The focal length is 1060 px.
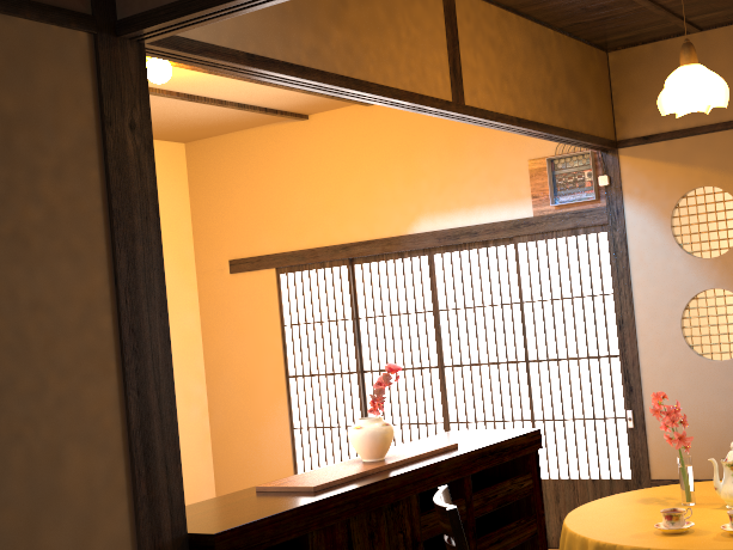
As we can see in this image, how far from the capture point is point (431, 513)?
4.11 metres

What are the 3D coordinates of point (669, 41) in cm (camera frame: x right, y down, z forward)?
(178, -138, 614)

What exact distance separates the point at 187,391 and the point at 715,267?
4.11m

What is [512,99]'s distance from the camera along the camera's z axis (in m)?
5.25

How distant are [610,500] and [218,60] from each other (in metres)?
2.42

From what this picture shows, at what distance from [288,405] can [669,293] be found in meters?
3.04

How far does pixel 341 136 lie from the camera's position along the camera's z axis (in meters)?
7.53

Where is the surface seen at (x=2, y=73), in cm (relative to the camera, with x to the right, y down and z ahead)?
(-95, -53, 285)

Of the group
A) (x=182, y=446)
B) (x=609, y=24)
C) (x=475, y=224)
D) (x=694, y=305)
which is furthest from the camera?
(x=182, y=446)

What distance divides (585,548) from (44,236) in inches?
85.3

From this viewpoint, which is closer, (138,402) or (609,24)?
(138,402)

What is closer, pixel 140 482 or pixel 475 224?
pixel 140 482

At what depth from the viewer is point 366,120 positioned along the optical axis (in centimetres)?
741

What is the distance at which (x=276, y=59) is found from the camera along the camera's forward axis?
12.4ft

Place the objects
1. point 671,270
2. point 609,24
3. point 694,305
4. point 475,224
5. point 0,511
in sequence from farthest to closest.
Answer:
1. point 694,305
2. point 475,224
3. point 671,270
4. point 609,24
5. point 0,511

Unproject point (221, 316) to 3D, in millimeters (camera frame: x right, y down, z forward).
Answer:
(-1103, 317, 8217)

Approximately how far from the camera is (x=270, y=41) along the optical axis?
375 cm

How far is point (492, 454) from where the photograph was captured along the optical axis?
4508mm

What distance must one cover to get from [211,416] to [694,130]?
429 centimetres

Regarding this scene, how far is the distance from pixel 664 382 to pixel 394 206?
222 centimetres

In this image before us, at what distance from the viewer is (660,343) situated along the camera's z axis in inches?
244

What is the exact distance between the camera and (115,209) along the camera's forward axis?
3.09 metres

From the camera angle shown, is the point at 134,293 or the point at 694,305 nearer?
the point at 134,293
